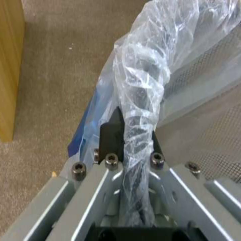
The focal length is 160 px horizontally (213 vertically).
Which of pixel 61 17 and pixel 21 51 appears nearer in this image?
pixel 21 51

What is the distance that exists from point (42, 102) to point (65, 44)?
0.675 feet

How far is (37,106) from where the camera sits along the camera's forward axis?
17.88 inches

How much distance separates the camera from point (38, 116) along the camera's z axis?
44.4 cm

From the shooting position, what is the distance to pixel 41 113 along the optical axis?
0.449 metres

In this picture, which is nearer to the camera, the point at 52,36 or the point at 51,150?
the point at 51,150

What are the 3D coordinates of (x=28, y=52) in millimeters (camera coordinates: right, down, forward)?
(-307, -171, 522)

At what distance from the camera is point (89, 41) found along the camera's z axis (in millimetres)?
611

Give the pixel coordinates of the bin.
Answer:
(145, 66)

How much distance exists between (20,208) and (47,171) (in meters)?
0.082

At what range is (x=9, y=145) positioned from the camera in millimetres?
392

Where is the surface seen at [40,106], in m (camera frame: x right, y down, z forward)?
(-0.234, -0.032, 0.458)

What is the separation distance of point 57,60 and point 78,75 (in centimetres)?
8.5

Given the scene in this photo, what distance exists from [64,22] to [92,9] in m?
0.142

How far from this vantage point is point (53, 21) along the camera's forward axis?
60.7 cm

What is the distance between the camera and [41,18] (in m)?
0.597

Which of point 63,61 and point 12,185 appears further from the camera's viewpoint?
point 63,61

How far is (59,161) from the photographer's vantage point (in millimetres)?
411
